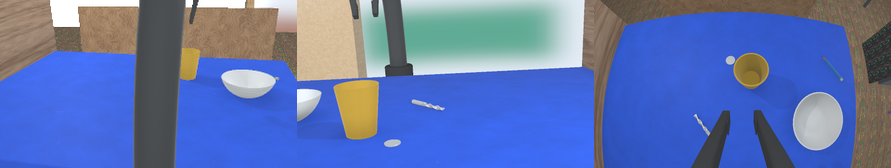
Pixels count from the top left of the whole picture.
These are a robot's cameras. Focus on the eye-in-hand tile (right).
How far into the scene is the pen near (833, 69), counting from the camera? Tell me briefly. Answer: The z-distance from the camera to the pen near (833, 69) is 13.6 inches.
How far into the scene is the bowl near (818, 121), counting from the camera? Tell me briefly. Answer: The z-distance from the camera to the bowl near (818, 121) is 12.7 inches.
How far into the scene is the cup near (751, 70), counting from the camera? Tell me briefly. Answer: The z-distance from the camera to the cup near (751, 70) is 14.0 inches.
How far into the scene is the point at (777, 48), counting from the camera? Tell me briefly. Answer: The z-distance from the camera to the point at (777, 48) is 14.8 inches.
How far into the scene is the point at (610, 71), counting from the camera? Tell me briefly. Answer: The z-distance from the camera to the point at (610, 71) is 15.7 inches.
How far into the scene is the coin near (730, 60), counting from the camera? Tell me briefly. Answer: The z-distance from the camera to the coin near (730, 60) is 14.7 inches.
